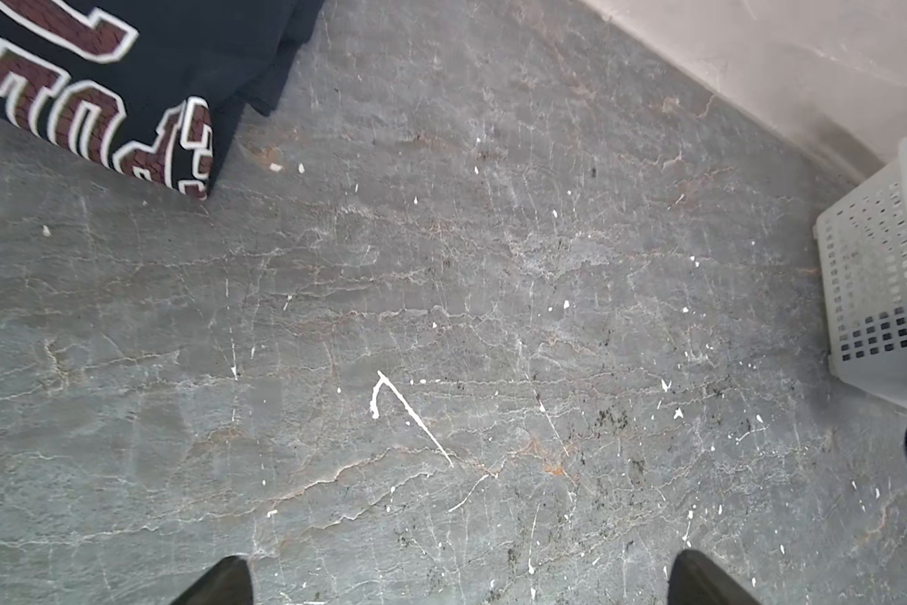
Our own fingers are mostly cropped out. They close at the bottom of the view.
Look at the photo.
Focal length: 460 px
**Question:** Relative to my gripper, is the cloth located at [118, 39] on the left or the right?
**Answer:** left

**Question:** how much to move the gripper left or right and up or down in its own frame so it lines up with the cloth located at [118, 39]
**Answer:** left by 16.1 cm, up by 10.5 cm

